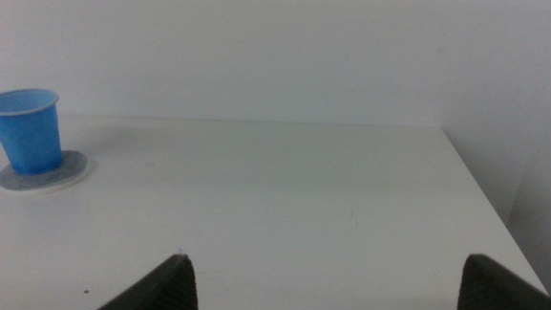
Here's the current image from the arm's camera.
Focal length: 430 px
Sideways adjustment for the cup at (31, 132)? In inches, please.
About 11.5 in left, I think.
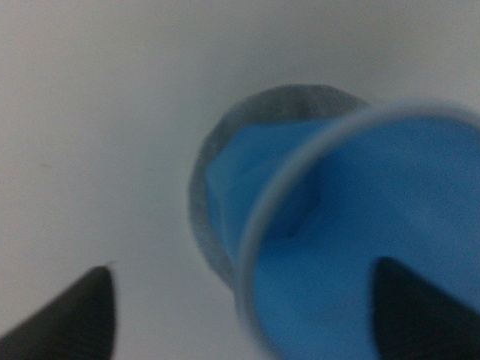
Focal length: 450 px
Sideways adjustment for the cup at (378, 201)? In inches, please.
About 2.3 in right, I think.
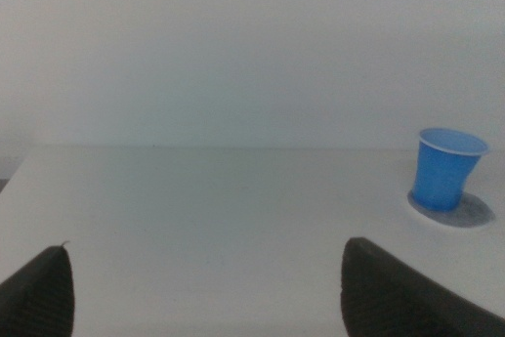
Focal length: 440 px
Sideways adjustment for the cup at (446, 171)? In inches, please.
About 10.5 in right, I think.
